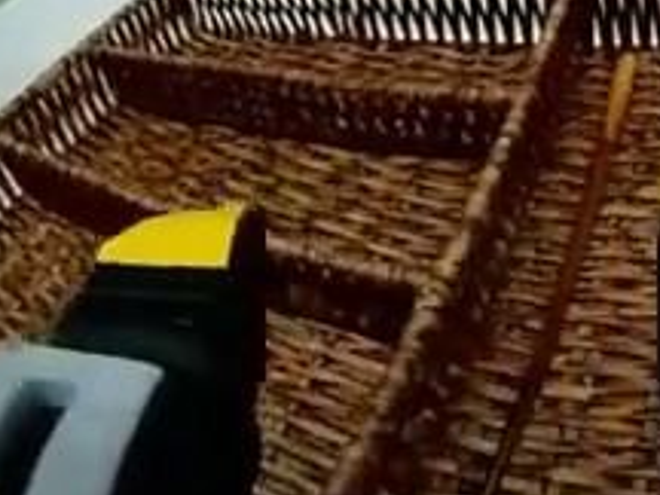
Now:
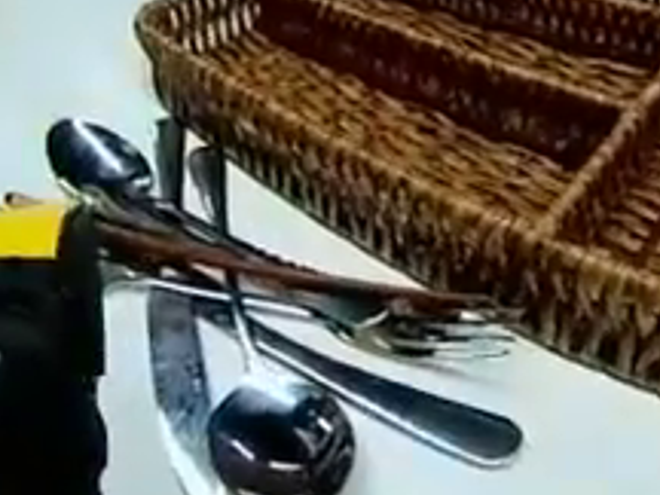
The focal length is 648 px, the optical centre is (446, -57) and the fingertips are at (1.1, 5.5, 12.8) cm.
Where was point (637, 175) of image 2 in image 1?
[475, 339]
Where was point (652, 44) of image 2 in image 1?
[467, 132]
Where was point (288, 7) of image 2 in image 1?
[36, 174]
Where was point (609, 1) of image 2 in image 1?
[408, 75]
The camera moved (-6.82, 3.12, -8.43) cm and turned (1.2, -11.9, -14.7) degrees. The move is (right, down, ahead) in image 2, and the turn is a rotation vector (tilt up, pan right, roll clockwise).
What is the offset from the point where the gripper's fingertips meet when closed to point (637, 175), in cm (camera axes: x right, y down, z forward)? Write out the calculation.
In image 1: (475, 339)
Lens distortion: too large to triangulate
Depth ≈ 25.0 cm
Right of the camera ≈ 7.9 cm
Down from the camera ≈ 9.7 cm
Offset = (right, down, depth) − fingertips = (7.9, 9.7, 25.0) − (1.1, 5.5, 12.8) = (6.8, 4.2, 12.2) cm
If I closed now, would that point be between the fingertips? no
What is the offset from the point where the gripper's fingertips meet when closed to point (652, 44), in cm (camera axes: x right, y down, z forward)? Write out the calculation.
In image 1: (467, 132)
Lens distortion: small
Without the rotation = (467, 132) rotated by (-1.2, 11.9, 14.7) degrees = (551, 167)
Parallax in y = 167 − 44 = 123 px
Pixels from centre = 167 − (-57) = 224 px
Depth = (focal length × move down − pixels from centre × move ahead) ÷ parallax = (648 × 3.12 − 224 × (-8.43)) ÷ 123 = (2021.76 − (-1888.32)) ÷ 123 = 3910.08 ÷ 123 = 31.8 cm
Right of the camera ≈ 10.5 cm
Down from the camera ≈ 5.2 cm
Offset = (right, down, depth) − fingertips = (10.5, 5.2, 31.8) − (1.1, 5.5, 12.8) = (9.4, -0.3, 19.0) cm
If I closed now, would that point be between the fingertips? no
